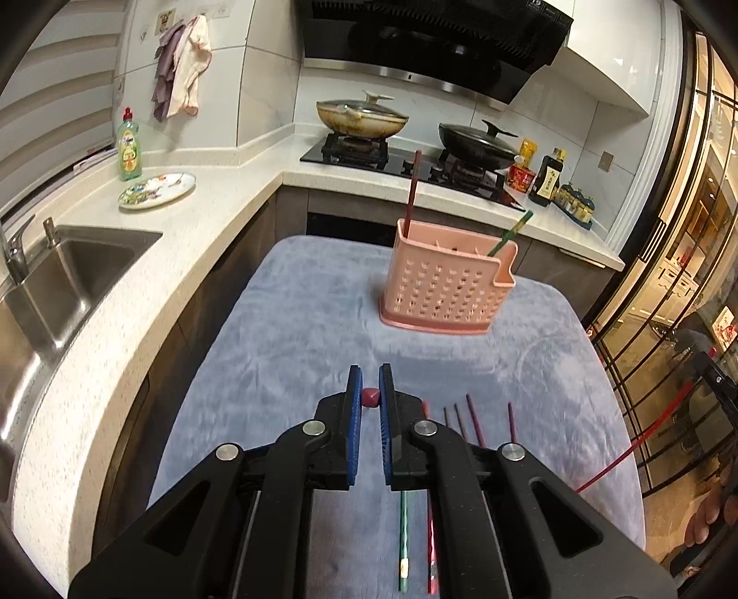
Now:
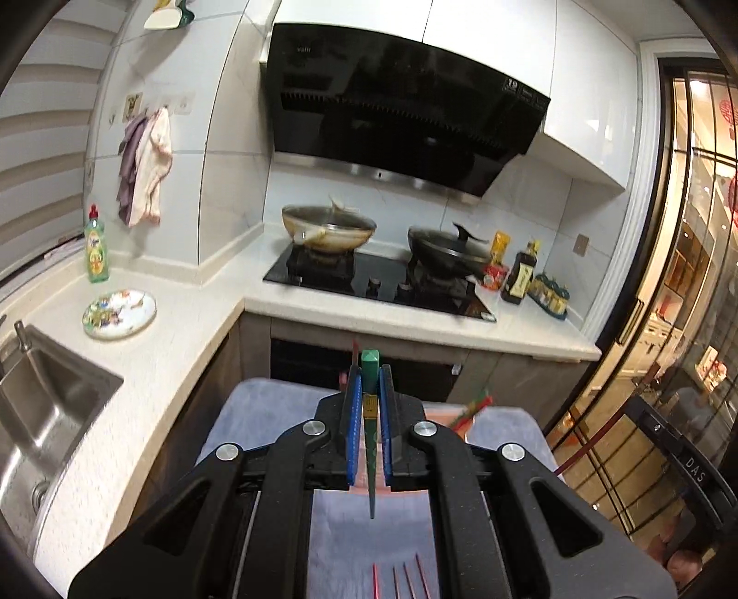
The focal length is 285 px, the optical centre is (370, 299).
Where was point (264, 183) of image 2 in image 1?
[294, 86]
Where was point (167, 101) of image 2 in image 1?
[204, 10]
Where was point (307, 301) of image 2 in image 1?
[345, 175]
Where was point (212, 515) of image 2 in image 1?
on the gripper
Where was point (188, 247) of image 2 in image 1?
[227, 131]
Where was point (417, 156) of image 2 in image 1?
[446, 61]
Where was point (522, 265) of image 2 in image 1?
[549, 168]
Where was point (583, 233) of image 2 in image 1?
[607, 151]
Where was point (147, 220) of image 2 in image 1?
[184, 112]
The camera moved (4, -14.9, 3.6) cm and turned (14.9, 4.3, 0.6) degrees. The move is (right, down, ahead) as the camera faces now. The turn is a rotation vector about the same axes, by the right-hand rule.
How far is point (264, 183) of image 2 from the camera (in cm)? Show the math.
Same point in image 1: (294, 86)
Lens distortion: too large to triangulate
Depth ≈ 106.7 cm
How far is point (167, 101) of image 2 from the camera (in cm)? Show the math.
Same point in image 1: (204, 10)
Lens distortion: too large to triangulate
Depth ≈ 44.7 cm
